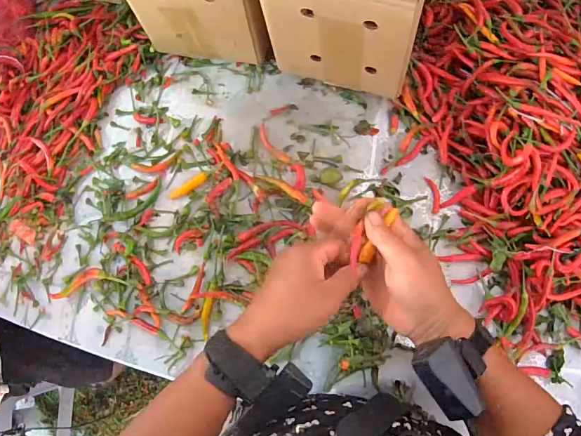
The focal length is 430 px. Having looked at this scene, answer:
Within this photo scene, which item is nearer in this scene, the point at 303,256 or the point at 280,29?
the point at 303,256

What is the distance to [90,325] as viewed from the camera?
0.482 m

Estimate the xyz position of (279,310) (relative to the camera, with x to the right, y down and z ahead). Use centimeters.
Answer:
(-0.8, 7.1, 32.5)

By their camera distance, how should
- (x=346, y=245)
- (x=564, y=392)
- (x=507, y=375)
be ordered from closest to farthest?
(x=507, y=375) < (x=346, y=245) < (x=564, y=392)

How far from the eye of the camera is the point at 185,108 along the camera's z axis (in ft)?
1.744

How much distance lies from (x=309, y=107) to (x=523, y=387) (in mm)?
387

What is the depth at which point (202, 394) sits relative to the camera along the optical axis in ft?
0.988

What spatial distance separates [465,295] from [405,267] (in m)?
0.182

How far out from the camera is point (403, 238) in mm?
351

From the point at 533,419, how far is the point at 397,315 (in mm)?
149

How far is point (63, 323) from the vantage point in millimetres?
485

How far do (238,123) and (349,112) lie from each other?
13.5 centimetres

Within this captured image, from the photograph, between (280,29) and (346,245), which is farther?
(280,29)

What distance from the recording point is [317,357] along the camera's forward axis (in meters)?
0.443

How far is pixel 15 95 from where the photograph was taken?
0.539 m

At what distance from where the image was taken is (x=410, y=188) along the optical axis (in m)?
0.490

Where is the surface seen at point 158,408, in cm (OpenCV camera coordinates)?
(-10.3, 14.4, 29.7)

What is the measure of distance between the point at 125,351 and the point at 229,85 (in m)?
0.353

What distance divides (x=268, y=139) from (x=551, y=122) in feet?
1.082

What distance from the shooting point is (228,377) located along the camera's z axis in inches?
12.06

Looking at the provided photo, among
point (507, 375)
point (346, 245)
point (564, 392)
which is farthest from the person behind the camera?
point (564, 392)

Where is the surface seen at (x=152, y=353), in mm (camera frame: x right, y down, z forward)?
(-160, 154, 462)
